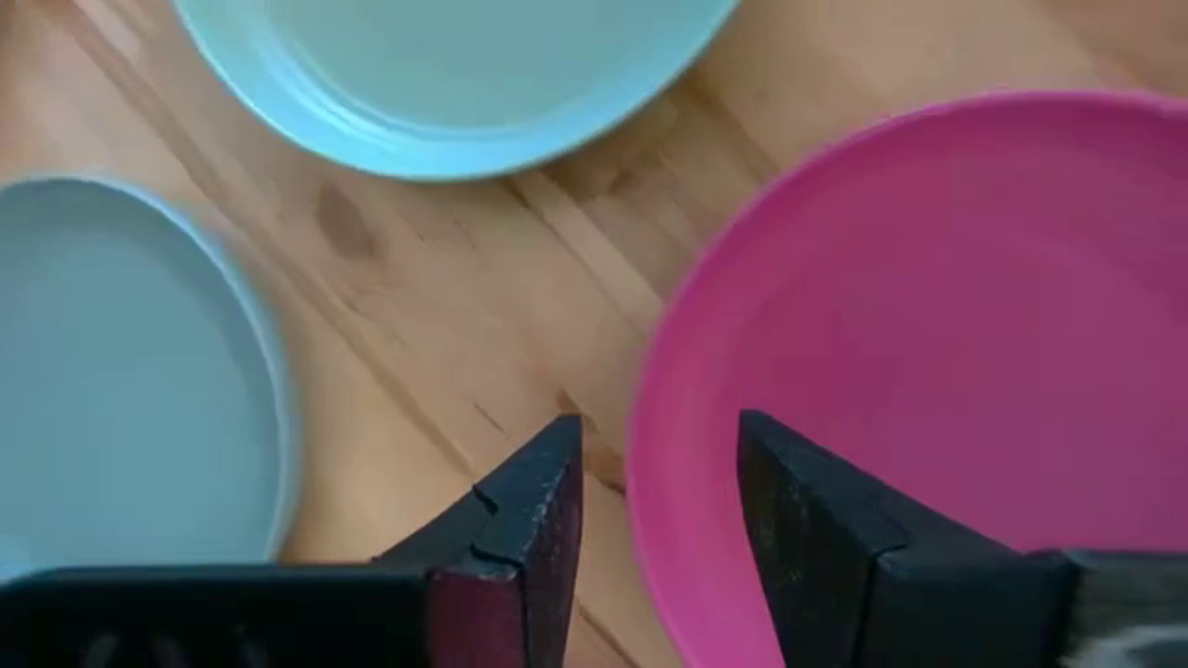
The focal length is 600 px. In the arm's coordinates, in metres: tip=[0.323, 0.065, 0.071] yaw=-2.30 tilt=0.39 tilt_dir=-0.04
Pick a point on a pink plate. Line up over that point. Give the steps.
Pink plate: at (930, 307)
Spot straight below the gripper: (705, 381)
Offset right in the image ≈ 0.065 m
Offset up in the image ≈ 0.023 m
Image right, in the arm's axes = (cos(yaw), sin(yaw)) = (cos(-2.30), sin(-2.30)) = (-0.666, -0.746)
Image up, in the arm's axes = (-sin(yaw), cos(yaw)) = (0.746, -0.666)
Move = offset right × image right + offset up × image up = 0.065 × (-0.666, -0.746) + 0.023 × (0.746, -0.666) = (-0.026, -0.064) m
Goal = tip + move = (0.323, 0.065) + (-0.026, -0.064) = (0.297, 0.001) m
Distance to move = √((-0.026)² + (-0.064)²) = 0.069 m
Already lined up (within 0.02 m)? 0.069 ≥ 0.02, so no
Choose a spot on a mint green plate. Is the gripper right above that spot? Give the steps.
Mint green plate: at (151, 448)
Spot straight below the gripper: (705, 381)
Offset right in the image ≈ -0.214 m
Offset up in the image ≈ -0.033 m
Image right, in the arm's axes = (cos(yaw), sin(yaw)) = (cos(-2.30), sin(-2.30)) = (-0.666, -0.746)
Image up, in the arm's axes = (-sin(yaw), cos(yaw)) = (0.746, -0.666)
Move = offset right × image right + offset up × image up = -0.214 × (-0.666, -0.746) + (-0.033) × (0.746, -0.666) = (0.118, 0.182) m
Goal = tip + move = (0.323, 0.065) + (0.118, 0.182) = (0.441, 0.247) m
Distance to move = √(0.118² + 0.182²) = 0.217 m
Lined up (within 0.02 m)? 0.217 ≥ 0.02, so no
